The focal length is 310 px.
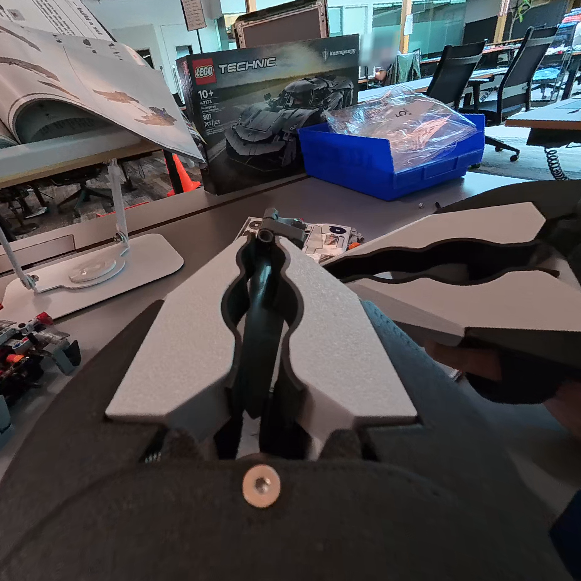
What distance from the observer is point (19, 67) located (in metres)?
0.26

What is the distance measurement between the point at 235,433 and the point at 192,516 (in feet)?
0.58

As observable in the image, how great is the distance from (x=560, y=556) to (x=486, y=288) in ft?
1.23

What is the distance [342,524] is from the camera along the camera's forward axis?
0.05 m

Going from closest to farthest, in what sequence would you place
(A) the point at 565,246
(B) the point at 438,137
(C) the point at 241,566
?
(C) the point at 241,566 < (A) the point at 565,246 < (B) the point at 438,137

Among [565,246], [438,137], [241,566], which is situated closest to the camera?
[241,566]

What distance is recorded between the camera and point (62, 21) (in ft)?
1.24

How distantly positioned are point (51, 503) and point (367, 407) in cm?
5.9

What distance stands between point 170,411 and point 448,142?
61.9cm

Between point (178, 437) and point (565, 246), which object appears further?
point (565, 246)

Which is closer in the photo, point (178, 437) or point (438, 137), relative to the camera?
point (178, 437)

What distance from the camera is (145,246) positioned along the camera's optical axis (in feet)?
1.56

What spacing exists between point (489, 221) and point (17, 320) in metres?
0.46

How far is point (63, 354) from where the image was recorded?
26.2cm

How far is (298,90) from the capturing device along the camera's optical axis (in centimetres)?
63.9

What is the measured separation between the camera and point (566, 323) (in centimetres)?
11.8

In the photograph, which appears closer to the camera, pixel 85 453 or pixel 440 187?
pixel 85 453

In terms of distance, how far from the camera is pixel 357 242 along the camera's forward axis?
412 mm

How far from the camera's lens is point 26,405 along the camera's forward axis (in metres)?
0.25

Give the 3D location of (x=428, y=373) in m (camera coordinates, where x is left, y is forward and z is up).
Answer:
(-0.031, 0.077, -0.019)

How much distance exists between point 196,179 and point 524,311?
418.8cm

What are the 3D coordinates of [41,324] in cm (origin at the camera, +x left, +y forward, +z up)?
(24.5, 28.6, -3.2)

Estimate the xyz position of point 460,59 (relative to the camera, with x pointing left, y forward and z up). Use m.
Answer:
(-1.062, 1.975, 1.472)
